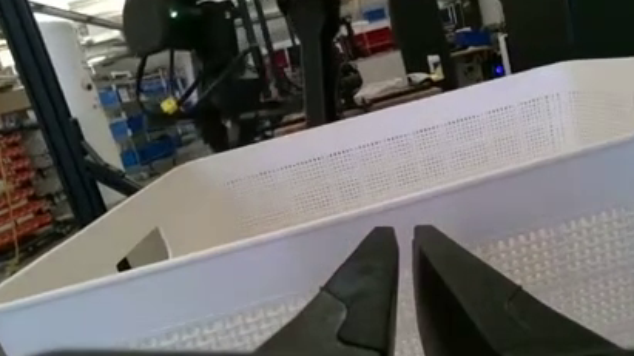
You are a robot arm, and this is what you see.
Q: Could you tell me how far apart the point at (519, 88) and the point at (196, 218) really are?
A: Estimated: 295 mm.
Q: Compared with the point at (196, 218), is the point at (536, 310) closer to the camera? Reply YES or NO.
A: YES.
Q: Tell me how far into the scene the point at (54, 13) sits, measured from the camera.
A: That's 5365 mm.
Q: What's the camera depth reading for the point at (545, 332)?
A: I'd say 61 mm.
Q: How much deeper does the point at (178, 47) sit in the image than the point at (312, 245)?
A: My estimate is 355 mm.
Q: How far is the point at (536, 310) to the point at (312, 245)?
A: About 109 mm, straight-line.
Q: The point at (545, 332) is how far from the point at (54, 13)?
A: Somewhere around 6215 mm.
